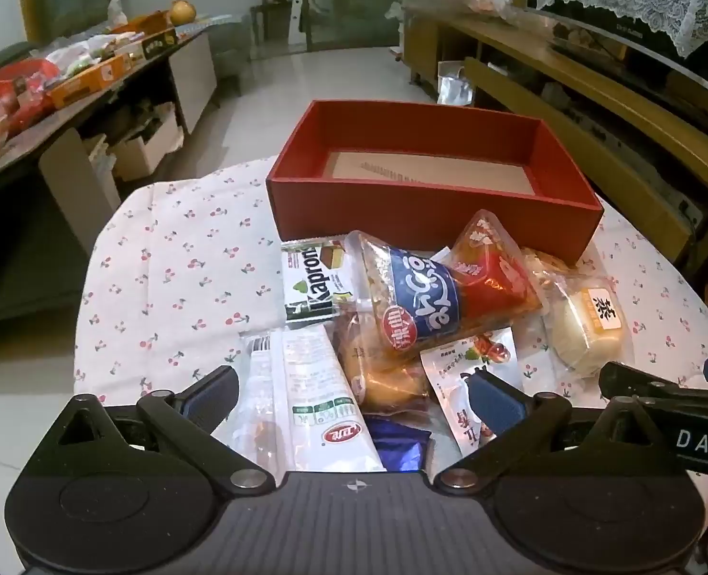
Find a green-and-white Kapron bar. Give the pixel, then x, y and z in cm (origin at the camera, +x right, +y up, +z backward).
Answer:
(309, 284), at (-3.3, 0.2, -26.5)

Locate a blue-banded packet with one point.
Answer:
[414, 298]

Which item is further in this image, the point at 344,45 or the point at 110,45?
the point at 344,45

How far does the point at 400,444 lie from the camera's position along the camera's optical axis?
18.5cm

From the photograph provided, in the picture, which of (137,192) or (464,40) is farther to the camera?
(464,40)

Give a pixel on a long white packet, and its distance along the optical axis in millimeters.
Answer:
(309, 399), 183 millimeters

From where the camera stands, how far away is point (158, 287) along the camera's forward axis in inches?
11.37

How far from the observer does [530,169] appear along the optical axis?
394 millimetres

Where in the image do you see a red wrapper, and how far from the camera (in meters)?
(496,274), 0.212 meters

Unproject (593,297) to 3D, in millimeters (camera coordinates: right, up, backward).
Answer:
(171, -7, -213)

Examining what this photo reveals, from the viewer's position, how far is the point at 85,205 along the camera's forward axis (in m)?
0.416

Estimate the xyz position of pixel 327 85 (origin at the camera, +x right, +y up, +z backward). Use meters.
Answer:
(-0.123, 0.955, -1.489)

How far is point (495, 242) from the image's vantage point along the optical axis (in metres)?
0.228

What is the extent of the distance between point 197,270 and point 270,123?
108.9cm

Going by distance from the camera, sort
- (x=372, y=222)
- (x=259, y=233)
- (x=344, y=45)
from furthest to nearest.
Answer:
1. (x=344, y=45)
2. (x=259, y=233)
3. (x=372, y=222)

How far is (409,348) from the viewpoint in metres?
0.197

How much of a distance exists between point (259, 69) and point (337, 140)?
190.9cm

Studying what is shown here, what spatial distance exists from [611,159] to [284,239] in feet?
1.424

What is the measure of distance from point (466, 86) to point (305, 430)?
1.032 m

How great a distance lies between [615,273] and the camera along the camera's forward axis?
0.938ft

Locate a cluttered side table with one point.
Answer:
(70, 93)

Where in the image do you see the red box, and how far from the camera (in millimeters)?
(434, 207), 268 millimeters

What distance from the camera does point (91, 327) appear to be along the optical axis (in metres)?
0.255
